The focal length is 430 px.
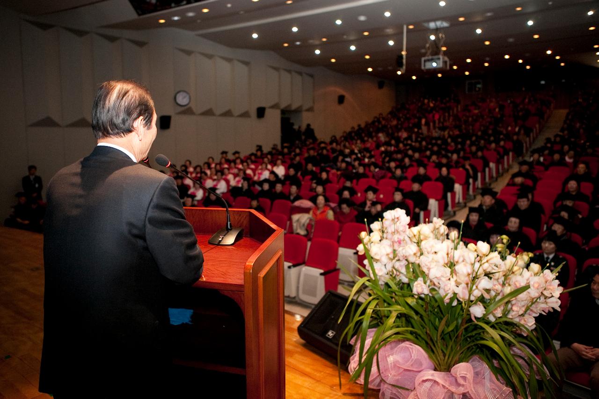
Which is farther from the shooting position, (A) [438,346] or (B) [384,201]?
(B) [384,201]

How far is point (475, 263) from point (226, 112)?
46.7ft

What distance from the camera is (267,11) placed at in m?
10.3

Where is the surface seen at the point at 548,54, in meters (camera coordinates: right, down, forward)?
(9.06, -5.29, 15.45)

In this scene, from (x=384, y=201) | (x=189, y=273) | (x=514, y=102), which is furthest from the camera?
(x=514, y=102)

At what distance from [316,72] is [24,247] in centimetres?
1539

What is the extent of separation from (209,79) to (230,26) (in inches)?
97.8

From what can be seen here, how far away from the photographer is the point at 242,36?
507 inches

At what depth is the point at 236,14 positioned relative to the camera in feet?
34.8

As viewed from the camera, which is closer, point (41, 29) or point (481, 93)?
point (41, 29)

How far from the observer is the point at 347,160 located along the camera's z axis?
1270cm

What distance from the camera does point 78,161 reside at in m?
1.26

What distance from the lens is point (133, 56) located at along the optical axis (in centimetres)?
1170

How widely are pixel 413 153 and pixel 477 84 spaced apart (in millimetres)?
14834

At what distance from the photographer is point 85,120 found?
1066cm

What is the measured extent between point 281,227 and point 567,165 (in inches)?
275

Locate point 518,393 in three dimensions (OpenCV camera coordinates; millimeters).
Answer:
(717, 637, 1394)

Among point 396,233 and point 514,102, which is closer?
point 396,233

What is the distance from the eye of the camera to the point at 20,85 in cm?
938

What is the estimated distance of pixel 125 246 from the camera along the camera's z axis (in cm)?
111

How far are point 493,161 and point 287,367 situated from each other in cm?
1028

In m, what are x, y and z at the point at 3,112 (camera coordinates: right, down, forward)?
(-6.38, -1.89, 9.16)

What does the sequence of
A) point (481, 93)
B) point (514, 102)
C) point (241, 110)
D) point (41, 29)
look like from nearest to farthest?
point (41, 29) → point (241, 110) → point (514, 102) → point (481, 93)
